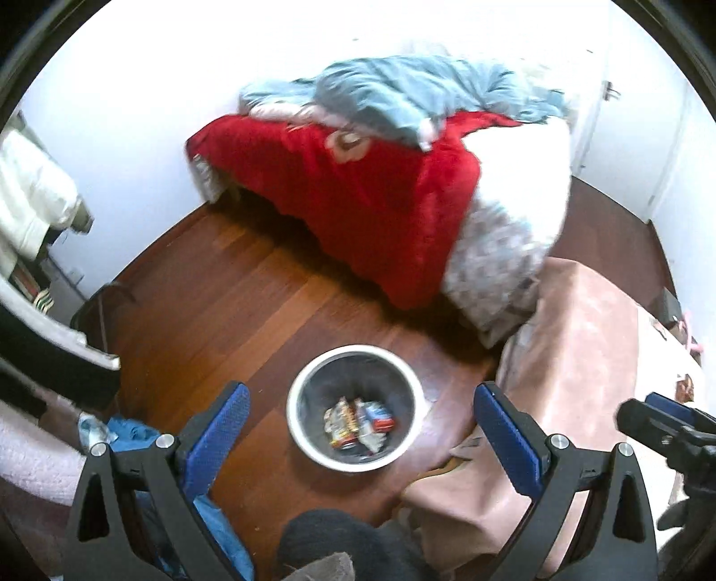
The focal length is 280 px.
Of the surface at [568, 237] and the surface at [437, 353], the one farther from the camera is the surface at [568, 237].
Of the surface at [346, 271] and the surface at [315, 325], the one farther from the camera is the surface at [346, 271].
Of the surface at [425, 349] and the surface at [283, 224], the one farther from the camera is the surface at [283, 224].
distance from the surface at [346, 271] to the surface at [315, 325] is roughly 10.2 in
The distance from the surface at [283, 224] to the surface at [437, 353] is 35.6 in.
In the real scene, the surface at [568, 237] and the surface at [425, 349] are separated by 45.5 in, point to point.
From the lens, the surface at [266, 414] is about 28.6 in away.
